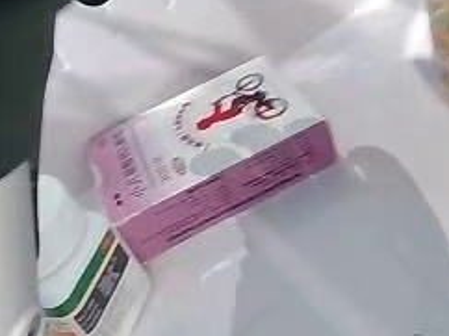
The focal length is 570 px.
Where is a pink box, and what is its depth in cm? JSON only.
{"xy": [192, 162], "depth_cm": 23.6}
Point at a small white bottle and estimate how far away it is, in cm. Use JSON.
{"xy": [93, 284], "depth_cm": 20.9}
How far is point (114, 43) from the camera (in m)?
0.26
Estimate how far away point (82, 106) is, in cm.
26.5
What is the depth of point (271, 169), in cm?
23.6
